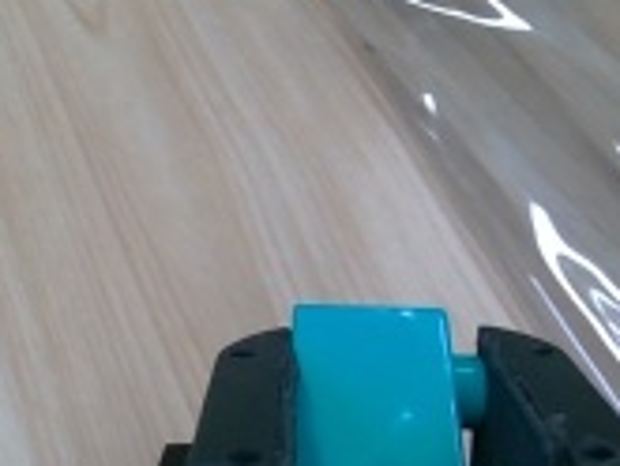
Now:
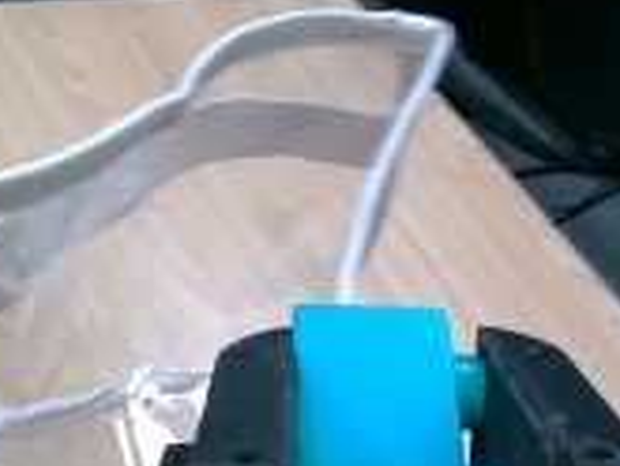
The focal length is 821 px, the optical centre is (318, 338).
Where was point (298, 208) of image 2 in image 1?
out of view
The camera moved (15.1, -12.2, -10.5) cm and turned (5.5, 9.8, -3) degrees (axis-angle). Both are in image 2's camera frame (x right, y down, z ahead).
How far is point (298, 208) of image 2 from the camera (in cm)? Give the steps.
Match in image 1: out of view, so can't triangulate
Estimated depth ≈ 48.1 cm
